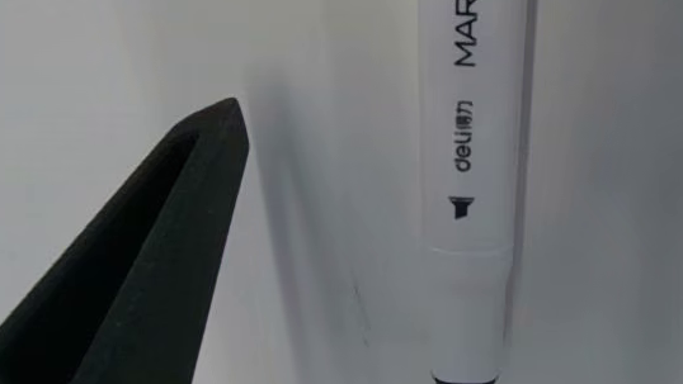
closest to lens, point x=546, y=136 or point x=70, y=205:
Point x=546, y=136
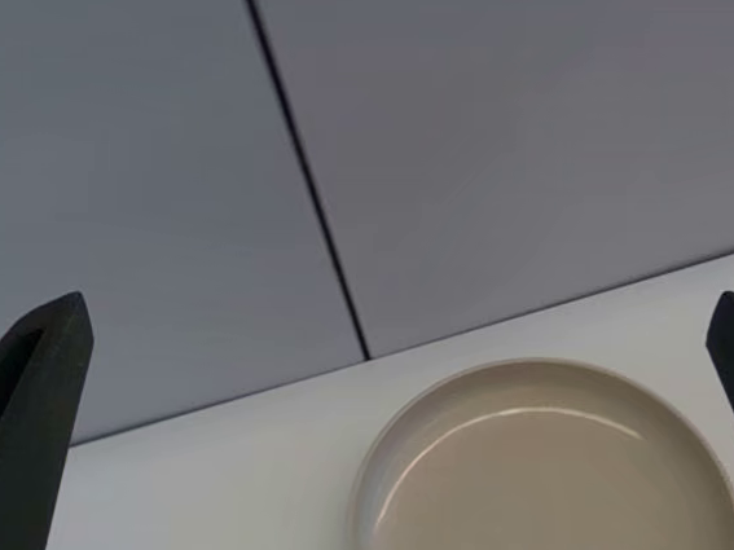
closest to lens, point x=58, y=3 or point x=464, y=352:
Point x=58, y=3
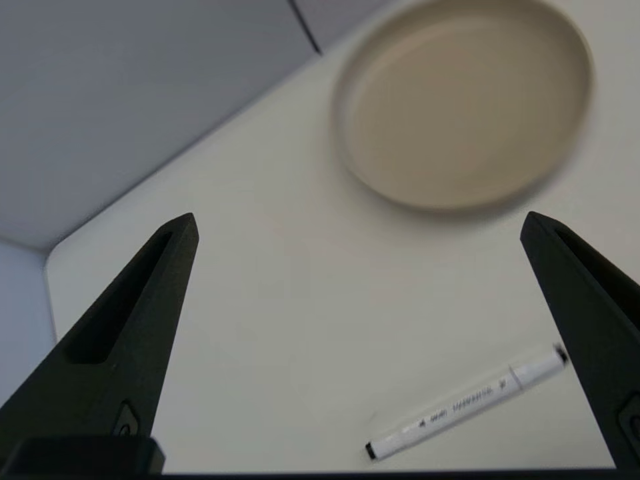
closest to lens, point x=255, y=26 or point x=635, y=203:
Point x=635, y=203
